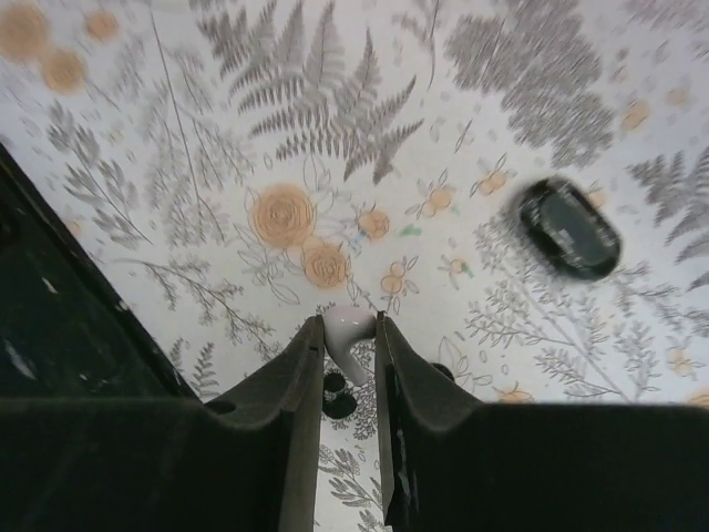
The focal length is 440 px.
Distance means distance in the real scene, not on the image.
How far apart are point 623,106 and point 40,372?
0.41 meters

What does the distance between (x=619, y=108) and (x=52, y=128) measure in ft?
1.19

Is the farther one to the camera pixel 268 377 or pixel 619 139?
pixel 619 139

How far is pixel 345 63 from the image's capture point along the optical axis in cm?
27.4

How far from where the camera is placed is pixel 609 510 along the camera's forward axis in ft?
0.10

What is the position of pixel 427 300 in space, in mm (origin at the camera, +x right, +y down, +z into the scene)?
(44, 18, 268)

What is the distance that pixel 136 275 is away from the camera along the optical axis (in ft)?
0.91

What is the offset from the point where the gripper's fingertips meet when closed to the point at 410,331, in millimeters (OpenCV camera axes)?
(36, 18, 119)

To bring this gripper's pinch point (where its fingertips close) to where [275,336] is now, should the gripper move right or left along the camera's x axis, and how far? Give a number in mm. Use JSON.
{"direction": "left", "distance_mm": 48}

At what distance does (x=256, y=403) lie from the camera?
0.08 m

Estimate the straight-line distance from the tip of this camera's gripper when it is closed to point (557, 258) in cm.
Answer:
15.5

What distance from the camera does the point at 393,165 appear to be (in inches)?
10.67

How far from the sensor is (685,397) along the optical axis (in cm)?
26.0

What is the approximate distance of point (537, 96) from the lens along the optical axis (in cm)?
26.8

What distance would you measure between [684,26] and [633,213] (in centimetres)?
11.9

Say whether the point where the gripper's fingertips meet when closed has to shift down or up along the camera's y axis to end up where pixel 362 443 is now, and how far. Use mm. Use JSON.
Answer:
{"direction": "down", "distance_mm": 88}

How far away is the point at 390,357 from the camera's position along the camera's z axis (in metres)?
0.10

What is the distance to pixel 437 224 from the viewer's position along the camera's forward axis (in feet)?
0.88

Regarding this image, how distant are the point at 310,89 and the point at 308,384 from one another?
23.1 cm

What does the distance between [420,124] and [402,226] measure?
0.212 feet

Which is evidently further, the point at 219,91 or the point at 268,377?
the point at 219,91

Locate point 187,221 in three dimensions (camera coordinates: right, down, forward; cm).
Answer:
(-10.6, -3.2, 27.6)

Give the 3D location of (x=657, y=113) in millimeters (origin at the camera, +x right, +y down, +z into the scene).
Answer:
(186, -96, 264)

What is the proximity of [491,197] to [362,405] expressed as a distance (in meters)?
0.15
